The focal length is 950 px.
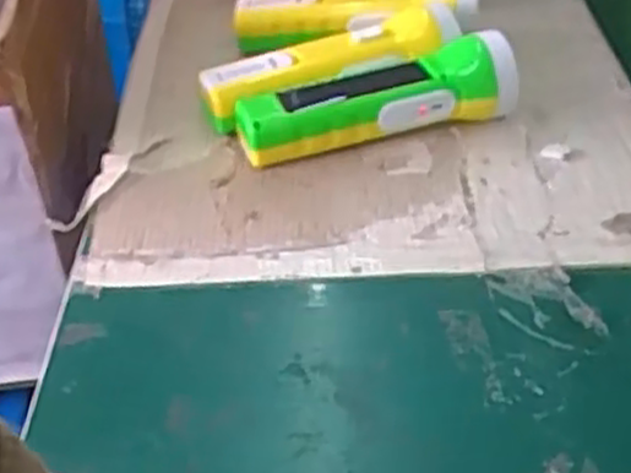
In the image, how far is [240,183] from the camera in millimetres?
542

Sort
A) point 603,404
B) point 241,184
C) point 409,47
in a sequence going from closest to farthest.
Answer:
point 603,404 → point 241,184 → point 409,47

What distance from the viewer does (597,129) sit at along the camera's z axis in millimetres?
570

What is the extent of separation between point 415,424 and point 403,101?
226 millimetres

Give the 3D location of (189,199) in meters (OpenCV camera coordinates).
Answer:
(-0.070, -0.021, 0.531)

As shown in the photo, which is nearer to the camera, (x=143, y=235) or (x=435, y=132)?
(x=143, y=235)

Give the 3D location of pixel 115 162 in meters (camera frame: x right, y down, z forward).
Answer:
(-0.116, -0.043, 0.553)

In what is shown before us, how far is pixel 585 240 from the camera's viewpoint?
1.616 feet

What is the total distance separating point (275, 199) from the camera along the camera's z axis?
1.741 feet

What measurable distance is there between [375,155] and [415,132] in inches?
1.22

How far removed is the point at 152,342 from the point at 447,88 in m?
0.24

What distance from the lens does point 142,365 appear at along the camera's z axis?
42.4 centimetres

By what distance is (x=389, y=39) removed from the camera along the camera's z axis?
60.0 cm

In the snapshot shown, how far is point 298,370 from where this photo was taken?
1.400 ft

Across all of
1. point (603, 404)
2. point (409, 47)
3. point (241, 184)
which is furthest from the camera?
point (409, 47)

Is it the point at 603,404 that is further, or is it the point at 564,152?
the point at 564,152

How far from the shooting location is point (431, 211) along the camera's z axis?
517mm

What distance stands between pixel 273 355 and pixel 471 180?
0.581ft

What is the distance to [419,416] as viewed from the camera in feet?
1.32

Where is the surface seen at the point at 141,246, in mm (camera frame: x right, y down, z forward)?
(-91, 5, 496)

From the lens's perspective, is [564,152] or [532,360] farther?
[564,152]

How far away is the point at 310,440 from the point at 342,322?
0.07m

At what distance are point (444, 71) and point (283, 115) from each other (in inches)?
3.93
